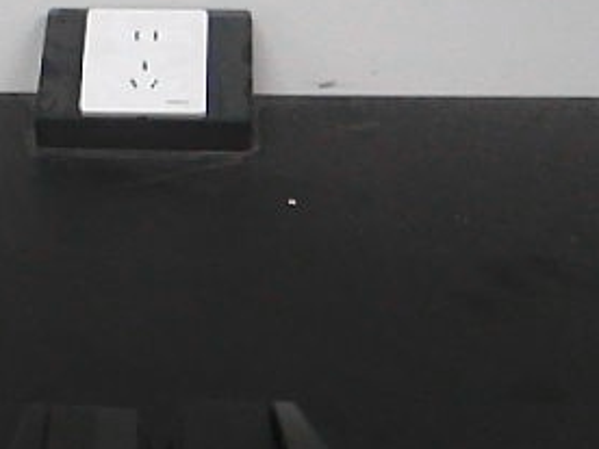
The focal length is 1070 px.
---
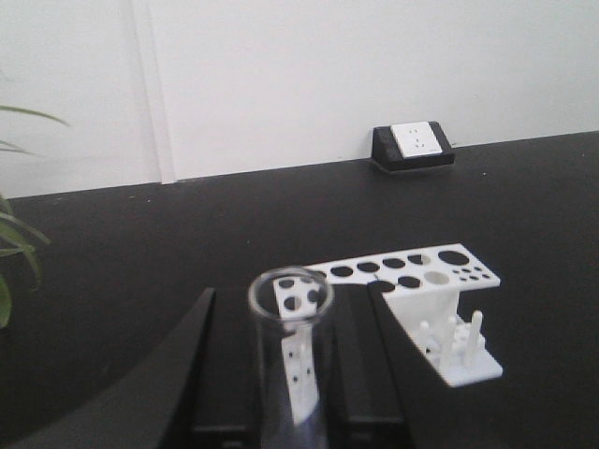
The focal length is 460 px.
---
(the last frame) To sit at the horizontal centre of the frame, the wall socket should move left.
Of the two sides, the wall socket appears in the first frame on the left.
